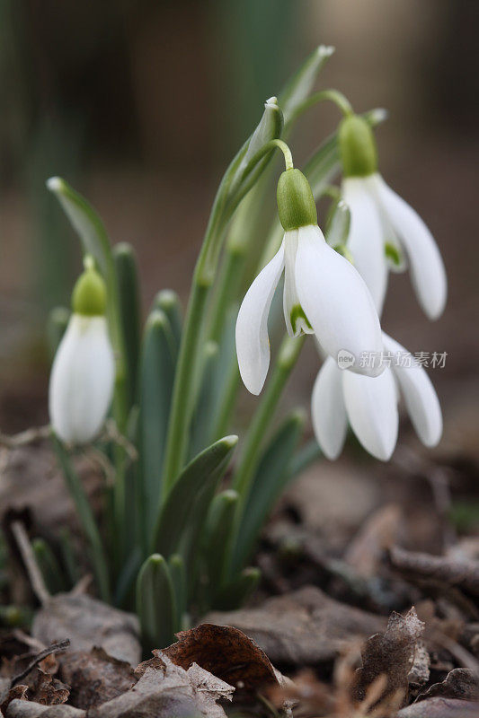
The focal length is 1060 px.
End to end, the snowdrop flower seen at (305, 292) spans about four centimetres.
Between the narrow green leaf seen at (106, 267) and the snowdrop flower seen at (305, 292), the one lying at greater depth is the narrow green leaf.
The estimated depth of the green stem seen at (199, 319) from the camera is twenty-one centimetres.
